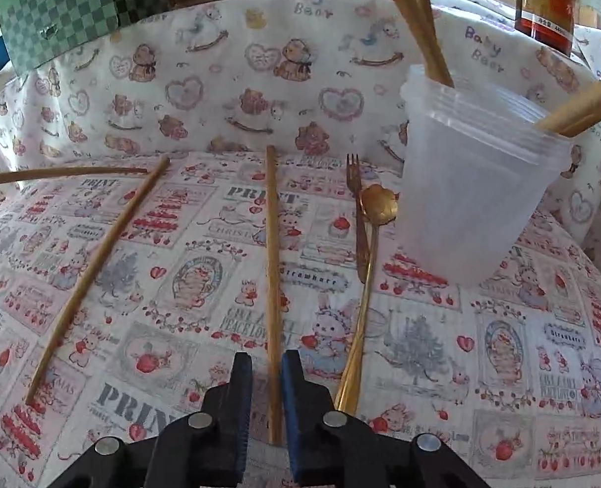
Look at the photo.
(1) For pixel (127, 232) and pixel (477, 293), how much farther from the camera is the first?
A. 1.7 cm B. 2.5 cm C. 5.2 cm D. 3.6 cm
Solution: D
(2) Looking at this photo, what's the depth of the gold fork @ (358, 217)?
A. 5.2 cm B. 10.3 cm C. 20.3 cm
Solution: C
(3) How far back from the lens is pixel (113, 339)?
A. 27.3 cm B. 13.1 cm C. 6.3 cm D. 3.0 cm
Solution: B
